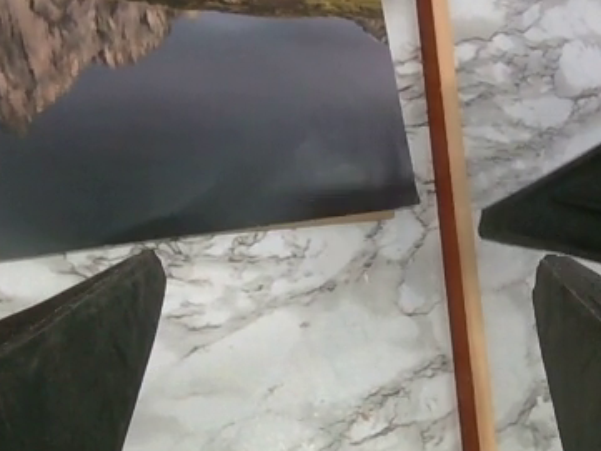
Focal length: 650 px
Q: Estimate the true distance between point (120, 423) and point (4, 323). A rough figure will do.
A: 35 millimetres
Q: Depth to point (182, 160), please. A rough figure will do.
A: 373 millimetres
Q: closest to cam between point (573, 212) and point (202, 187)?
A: point (573, 212)
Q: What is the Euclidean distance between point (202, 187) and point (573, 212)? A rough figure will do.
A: 201 millimetres
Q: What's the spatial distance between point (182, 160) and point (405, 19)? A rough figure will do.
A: 196 millimetres
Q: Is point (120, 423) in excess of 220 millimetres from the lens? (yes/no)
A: no
